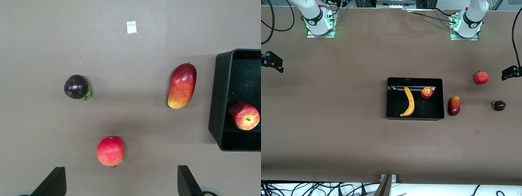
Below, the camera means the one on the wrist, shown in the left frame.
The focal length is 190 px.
Q1. Distance of the round red fruit at (111, 150) from the lens?
A1. 0.497 m or so.

Q2. Taking depth into account, what's the distance between pixel (104, 112) and the small pale tag at (131, 27)?
A2. About 0.240 m apart.

Q3. depth from camera for pixel (144, 177)
A3. That's 0.581 m.

